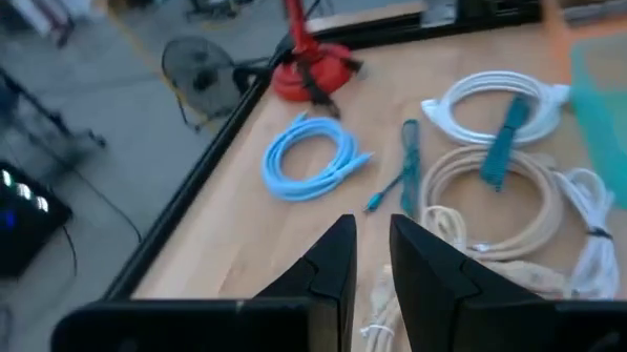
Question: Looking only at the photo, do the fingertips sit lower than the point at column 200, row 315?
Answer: no

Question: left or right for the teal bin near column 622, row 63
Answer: right

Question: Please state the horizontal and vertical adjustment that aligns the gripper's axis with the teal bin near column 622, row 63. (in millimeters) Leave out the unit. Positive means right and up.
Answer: (291, 36)

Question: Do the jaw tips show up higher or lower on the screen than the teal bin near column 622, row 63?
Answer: lower

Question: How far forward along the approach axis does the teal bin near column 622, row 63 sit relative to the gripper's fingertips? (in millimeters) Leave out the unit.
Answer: 279

